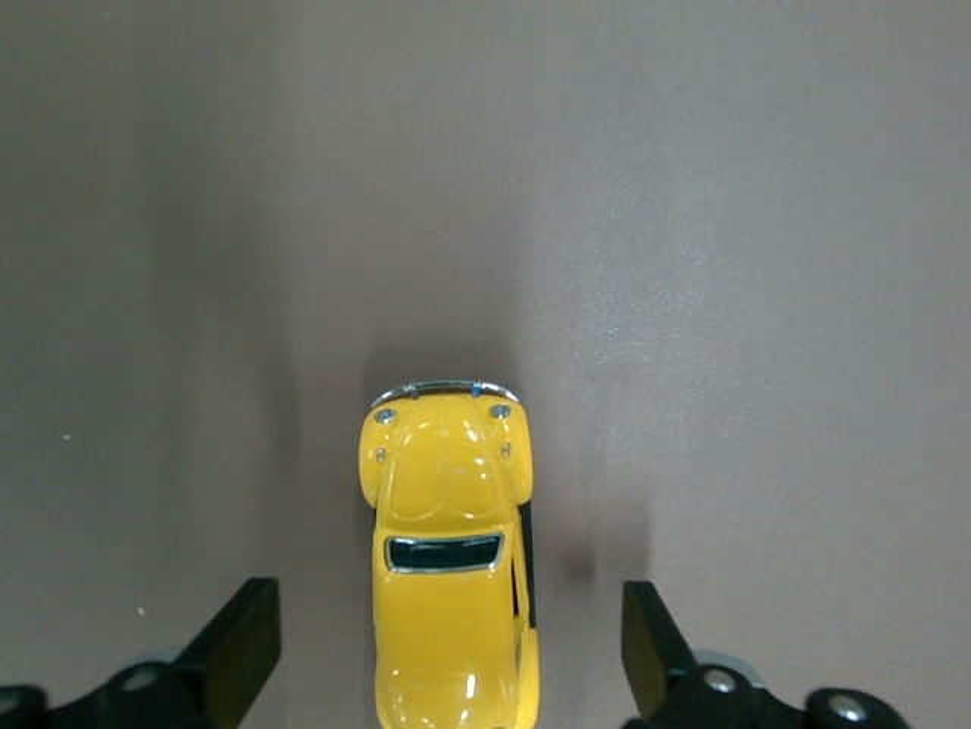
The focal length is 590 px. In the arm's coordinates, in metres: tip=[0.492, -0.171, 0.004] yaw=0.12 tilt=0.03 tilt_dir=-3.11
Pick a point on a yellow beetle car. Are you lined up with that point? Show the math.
Yellow beetle car: at (446, 451)
Where the gripper would land: (453, 593)
Offset right in the picture ≈ 0.000 m
Offset up in the picture ≈ 0.044 m
Picture right, in the arm's axes = (cos(yaw), sin(yaw)) = (cos(0.12), sin(0.12)) = (0.993, 0.120)
Picture up, in the arm's axes = (-sin(yaw), cos(yaw)) = (-0.120, 0.993)
Move = offset right × picture right + offset up × picture up = 0.000 × (0.993, 0.120) + 0.044 × (-0.120, 0.993) = (-0.005, 0.044) m
New position = tip + move = (0.492, -0.171) + (-0.005, 0.044) = (0.487, -0.127) m
Length of the move = √((-0.005)² + 0.044²) = 0.044 m
Lined up (within 0.02 m)? 0.044 ≥ 0.02, so no
